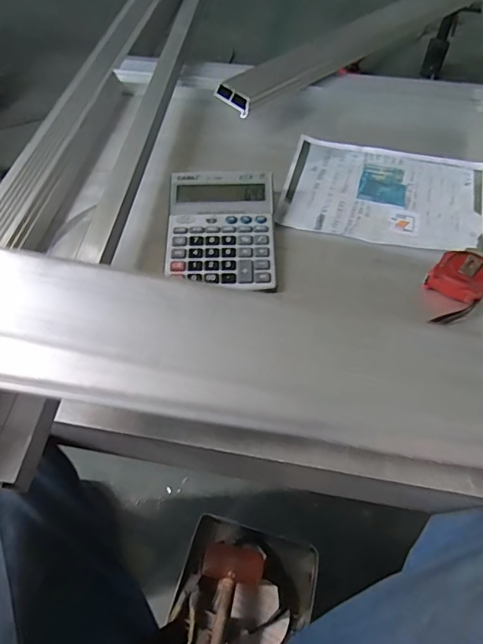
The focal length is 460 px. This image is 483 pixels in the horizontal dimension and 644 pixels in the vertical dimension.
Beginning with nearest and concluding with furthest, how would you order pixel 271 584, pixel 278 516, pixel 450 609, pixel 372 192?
1. pixel 450 609
2. pixel 372 192
3. pixel 271 584
4. pixel 278 516

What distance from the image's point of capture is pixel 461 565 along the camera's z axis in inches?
17.62

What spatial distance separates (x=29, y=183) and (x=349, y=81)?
1.829ft

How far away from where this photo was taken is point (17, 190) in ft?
2.196

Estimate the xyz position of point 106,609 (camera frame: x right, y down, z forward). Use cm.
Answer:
(-13.6, 29.1, 46.1)

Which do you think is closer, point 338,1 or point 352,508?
point 352,508

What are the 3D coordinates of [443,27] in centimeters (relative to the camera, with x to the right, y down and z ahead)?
(80.3, -116.9, 185.4)

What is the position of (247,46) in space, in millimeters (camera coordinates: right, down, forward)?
(31, -1286, 2191)

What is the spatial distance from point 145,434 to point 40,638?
0.213 metres

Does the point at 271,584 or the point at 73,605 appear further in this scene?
the point at 271,584

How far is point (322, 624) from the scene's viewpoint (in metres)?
0.477

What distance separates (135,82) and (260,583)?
3.059 ft

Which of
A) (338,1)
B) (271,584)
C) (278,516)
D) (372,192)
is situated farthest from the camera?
(338,1)

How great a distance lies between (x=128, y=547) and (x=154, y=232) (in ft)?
2.161

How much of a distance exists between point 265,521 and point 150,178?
745mm

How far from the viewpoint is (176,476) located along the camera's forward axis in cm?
102.1

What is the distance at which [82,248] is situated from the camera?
0.551m

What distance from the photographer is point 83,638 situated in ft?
1.460

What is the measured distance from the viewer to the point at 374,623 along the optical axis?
45.4 centimetres

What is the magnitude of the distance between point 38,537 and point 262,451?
249mm

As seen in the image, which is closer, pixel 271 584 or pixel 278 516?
pixel 271 584

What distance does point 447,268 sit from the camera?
568mm

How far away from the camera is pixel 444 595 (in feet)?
1.428
